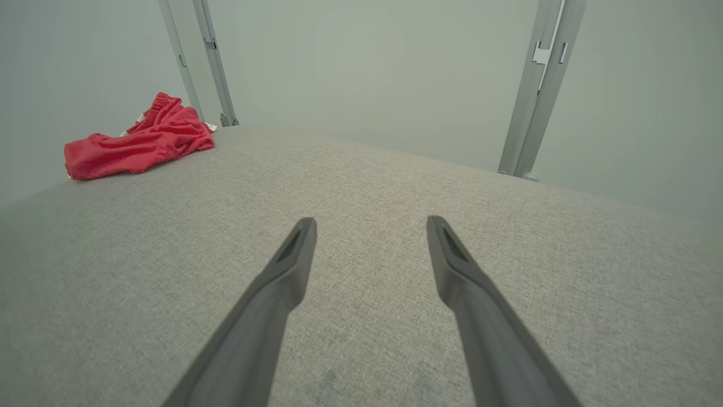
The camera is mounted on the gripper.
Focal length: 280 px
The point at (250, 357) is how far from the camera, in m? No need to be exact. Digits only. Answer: 0.06
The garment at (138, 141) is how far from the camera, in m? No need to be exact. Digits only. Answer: 0.40
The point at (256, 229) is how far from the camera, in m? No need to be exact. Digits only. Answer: 0.26
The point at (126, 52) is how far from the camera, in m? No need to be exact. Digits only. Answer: 0.78
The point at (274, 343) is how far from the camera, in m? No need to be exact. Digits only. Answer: 0.07
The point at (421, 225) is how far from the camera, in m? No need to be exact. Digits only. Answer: 0.25
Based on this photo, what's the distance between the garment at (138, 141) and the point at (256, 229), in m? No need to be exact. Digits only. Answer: 0.29
